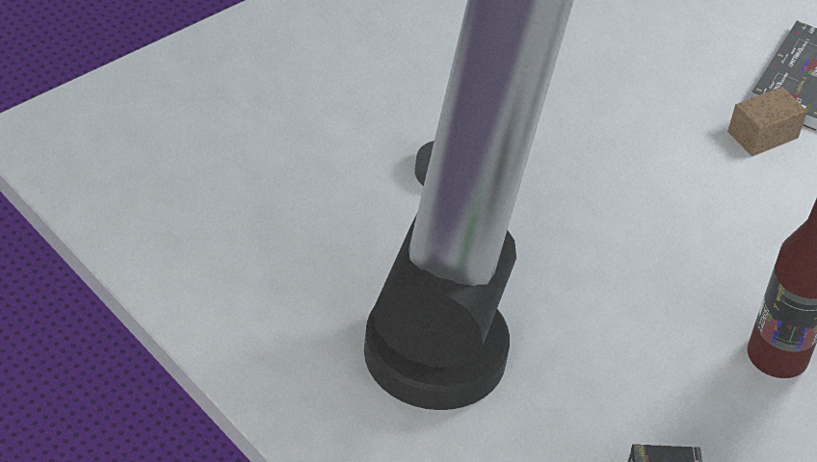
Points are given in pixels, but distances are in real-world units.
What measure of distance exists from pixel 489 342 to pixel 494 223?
0.189m

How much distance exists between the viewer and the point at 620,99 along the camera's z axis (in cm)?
203.0

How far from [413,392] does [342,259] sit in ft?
0.628

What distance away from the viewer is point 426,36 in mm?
2074

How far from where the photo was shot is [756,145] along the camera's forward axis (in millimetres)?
1976

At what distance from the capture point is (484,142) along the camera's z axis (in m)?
1.503

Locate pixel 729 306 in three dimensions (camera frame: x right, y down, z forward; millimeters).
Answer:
(313, 74, 1840)

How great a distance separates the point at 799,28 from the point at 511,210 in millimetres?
655

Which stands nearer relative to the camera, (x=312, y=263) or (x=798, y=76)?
(x=312, y=263)

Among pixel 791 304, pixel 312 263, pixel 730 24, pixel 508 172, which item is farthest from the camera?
pixel 730 24

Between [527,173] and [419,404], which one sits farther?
[527,173]

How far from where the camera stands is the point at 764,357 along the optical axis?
177.4cm

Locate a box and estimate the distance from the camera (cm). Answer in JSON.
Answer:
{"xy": [767, 121], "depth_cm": 196.5}

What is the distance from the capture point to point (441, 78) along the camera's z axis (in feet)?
6.656

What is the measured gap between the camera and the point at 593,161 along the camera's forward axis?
1.962 m

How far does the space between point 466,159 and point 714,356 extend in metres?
0.407

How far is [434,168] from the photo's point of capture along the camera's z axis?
1.561 meters

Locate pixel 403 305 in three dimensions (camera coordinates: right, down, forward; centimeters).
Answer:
(-0.5, 6.5, 164.4)
